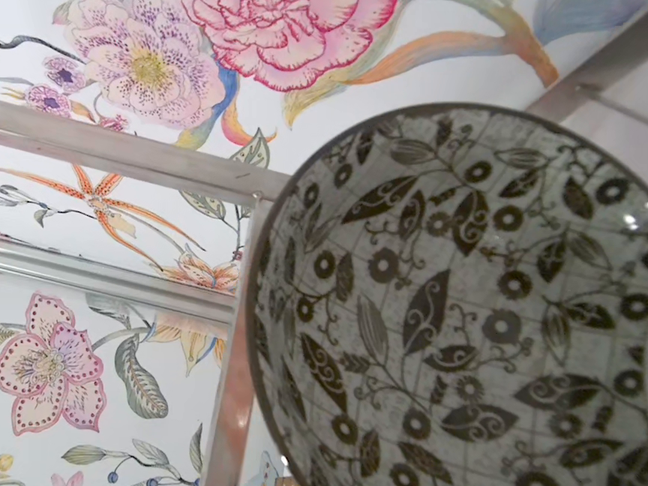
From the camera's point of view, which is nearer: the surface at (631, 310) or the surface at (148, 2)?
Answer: The surface at (631, 310), it seems.
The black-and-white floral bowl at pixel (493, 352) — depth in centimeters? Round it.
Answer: Its depth is about 18 cm.
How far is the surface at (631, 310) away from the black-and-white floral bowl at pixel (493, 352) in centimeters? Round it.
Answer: Close to 4 cm.
